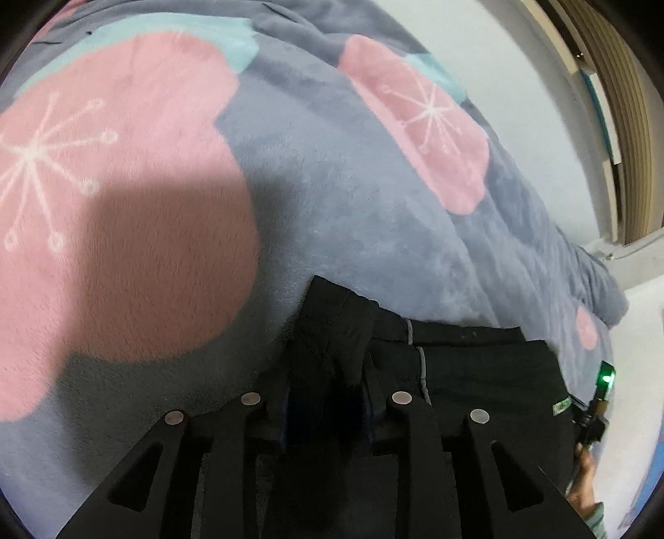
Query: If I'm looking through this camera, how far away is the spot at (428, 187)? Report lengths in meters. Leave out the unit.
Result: 0.185
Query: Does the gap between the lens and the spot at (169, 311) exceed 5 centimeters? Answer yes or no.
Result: yes
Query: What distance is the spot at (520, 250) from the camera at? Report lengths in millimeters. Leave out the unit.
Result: 294
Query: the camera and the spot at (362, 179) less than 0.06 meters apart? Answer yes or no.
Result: no
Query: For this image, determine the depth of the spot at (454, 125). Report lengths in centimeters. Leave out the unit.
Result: 21.5
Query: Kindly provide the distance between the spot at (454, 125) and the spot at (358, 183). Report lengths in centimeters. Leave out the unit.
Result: 18.2
